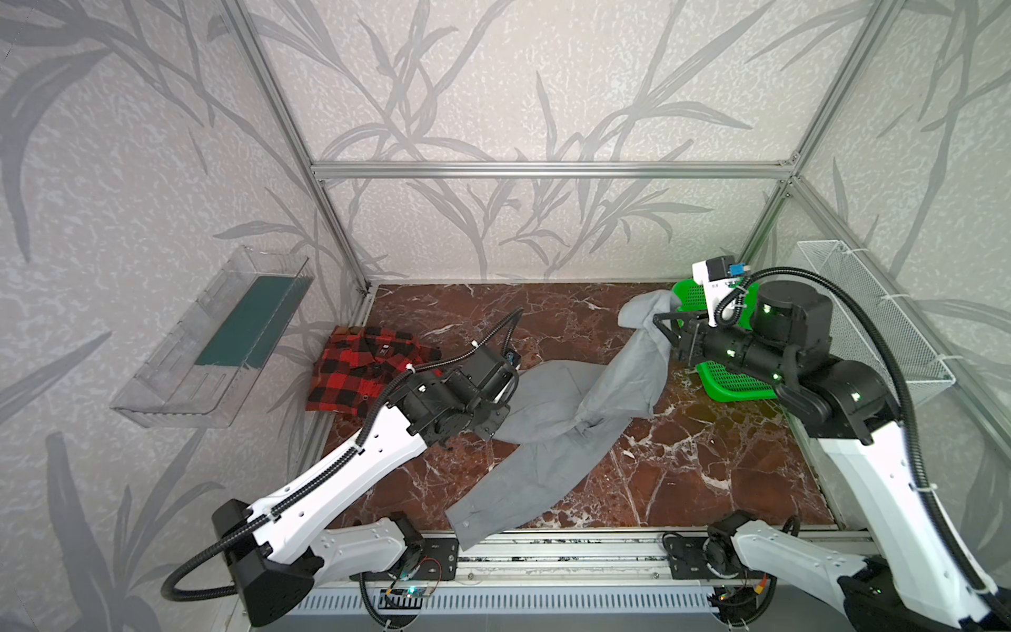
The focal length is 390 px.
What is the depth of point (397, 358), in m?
0.959
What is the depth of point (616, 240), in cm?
118.1
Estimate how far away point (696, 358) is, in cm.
53.0
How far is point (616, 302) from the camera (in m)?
1.203
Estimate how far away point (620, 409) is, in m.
0.811
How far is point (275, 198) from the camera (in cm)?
87.1
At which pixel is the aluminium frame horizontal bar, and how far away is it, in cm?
(318, 168), 96.4 cm
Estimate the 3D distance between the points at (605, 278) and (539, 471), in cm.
67.4
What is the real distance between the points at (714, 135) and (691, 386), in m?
0.624
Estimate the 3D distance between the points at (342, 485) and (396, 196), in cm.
82.9
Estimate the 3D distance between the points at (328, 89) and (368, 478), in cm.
83.1
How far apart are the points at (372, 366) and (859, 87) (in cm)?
124.4
